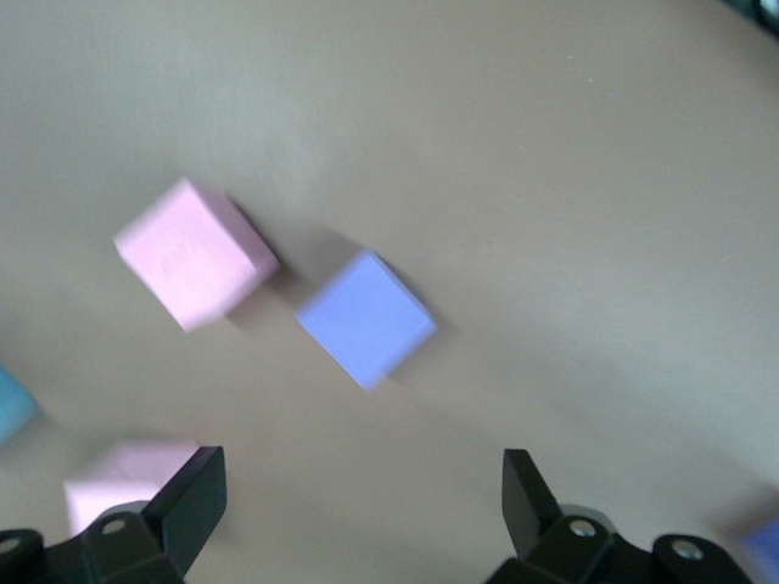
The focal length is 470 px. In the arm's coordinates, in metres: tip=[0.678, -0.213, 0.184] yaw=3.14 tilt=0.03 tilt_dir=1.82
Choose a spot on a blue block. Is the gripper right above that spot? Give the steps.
Blue block: at (363, 316)
Where the gripper would land: (375, 373)
Offset right in the picture ≈ -0.007 m
Offset up in the picture ≈ 0.035 m
Picture right, in the arm's axes = (cos(yaw), sin(yaw)) = (cos(3.14), sin(3.14)) = (-1.000, 0.002)
Picture up, in the arm's axes = (-sin(yaw), cos(yaw)) = (-0.002, -1.000)
Move = offset right × picture right + offset up × picture up = -0.007 × (-1.000, 0.002) + 0.035 × (-0.002, -1.000) = (0.007, -0.035) m
New position = tip + move = (0.678, -0.213) + (0.007, -0.035) = (0.685, -0.248) m
Length of the move = √(0.007² + (-0.035)²) = 0.036 m
Lined up (within 0.02 m)? 0.036 ≥ 0.02, so no
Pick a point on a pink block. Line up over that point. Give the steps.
Pink block: at (192, 248)
Where the gripper would land: (375, 373)
Offset right in the picture ≈ -0.108 m
Offset up in the picture ≈ 0.079 m
Picture right, in the arm's axes = (cos(yaw), sin(yaw)) = (cos(3.14), sin(3.14)) = (-1.000, 0.002)
Picture up, in the arm's axes = (-sin(yaw), cos(yaw)) = (-0.002, -1.000)
Move = offset right × picture right + offset up × picture up = -0.108 × (-1.000, 0.002) + 0.079 × (-0.002, -1.000) = (0.108, -0.079) m
New position = tip + move = (0.678, -0.213) + (0.108, -0.079) = (0.786, -0.292) m
Length of the move = √(0.108² + (-0.079)²) = 0.134 m
Lined up before the move (within 0.02 m)? 0.134 ≥ 0.02, so no
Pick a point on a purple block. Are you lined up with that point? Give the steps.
Purple block: at (130, 473)
Where the gripper would land: (375, 373)
Offset right in the picture ≈ -0.170 m
Offset up in the picture ≈ -0.073 m
Picture right, in the arm's axes = (cos(yaw), sin(yaw)) = (cos(3.14), sin(3.14)) = (-1.000, 0.002)
Picture up, in the arm's axes = (-sin(yaw), cos(yaw)) = (-0.002, -1.000)
Move = offset right × picture right + offset up × picture up = -0.170 × (-1.000, 0.002) + (-0.073) × (-0.002, -1.000) = (0.170, 0.073) m
New position = tip + move = (0.678, -0.213) + (0.170, 0.073) = (0.848, -0.140) m
Length of the move = √(0.170² + 0.073²) = 0.185 m
Lined up (within 0.02 m)? 0.185 ≥ 0.02, so no
